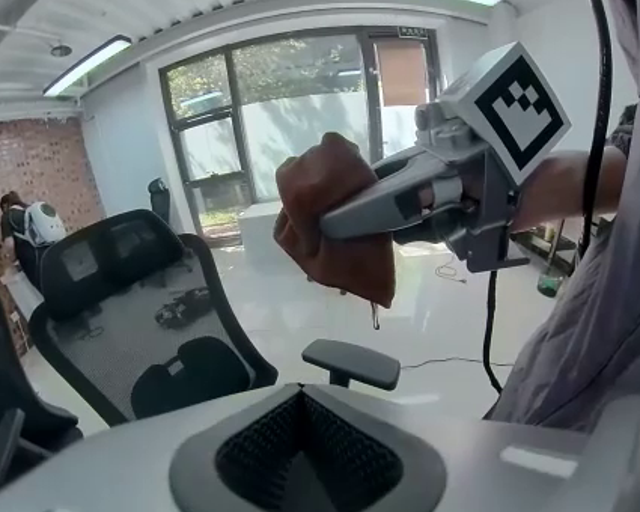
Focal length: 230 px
Question: I need to know: is point <404, 273> nearer the camera than point <452, 348> is?
Answer: No.

Question: Point <404, 273> and point <151, 267>: distance, in centimeters?
Answer: Around 198 cm.

Question: Checking: how far is point <452, 348> from point <301, 307>, in centimeters?
Answer: Around 109 cm.

Question: From the camera, how far is point <301, 307>, in centimeters?
Answer: Around 172 cm.

Question: Report the depth value at point <246, 76>. Report lengths in centimeters.
Answer: Around 233 cm.

Question: For this image, determine the depth of point <151, 267>. Report lengths in centimeters.
Answer: Around 48 cm.

Question: I need to know which is nearer the camera, point <341, 335> or point <300, 184>.
Answer: Point <300, 184>.

